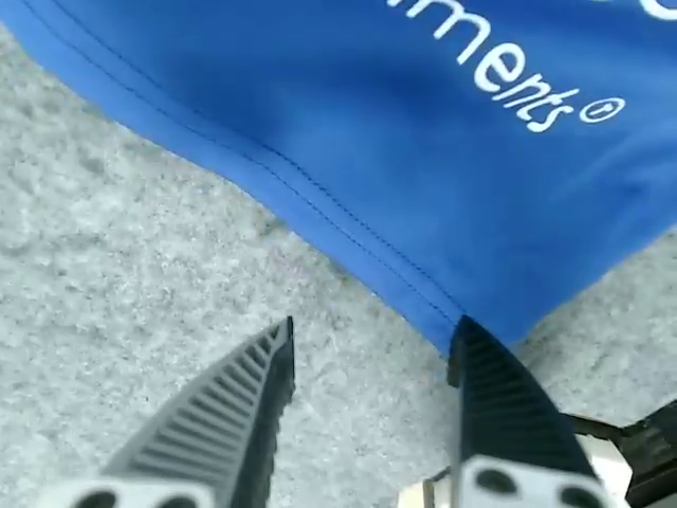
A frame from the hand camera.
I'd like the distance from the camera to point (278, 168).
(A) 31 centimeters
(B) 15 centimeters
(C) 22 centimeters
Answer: B
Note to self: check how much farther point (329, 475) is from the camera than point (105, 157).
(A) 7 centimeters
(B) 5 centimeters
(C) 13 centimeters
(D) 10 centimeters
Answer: D
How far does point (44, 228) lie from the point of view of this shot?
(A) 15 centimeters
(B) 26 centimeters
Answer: A
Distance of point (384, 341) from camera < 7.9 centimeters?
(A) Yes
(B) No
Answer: B
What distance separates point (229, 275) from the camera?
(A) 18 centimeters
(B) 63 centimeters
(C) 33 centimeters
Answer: A
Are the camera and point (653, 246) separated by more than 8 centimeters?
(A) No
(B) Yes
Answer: B
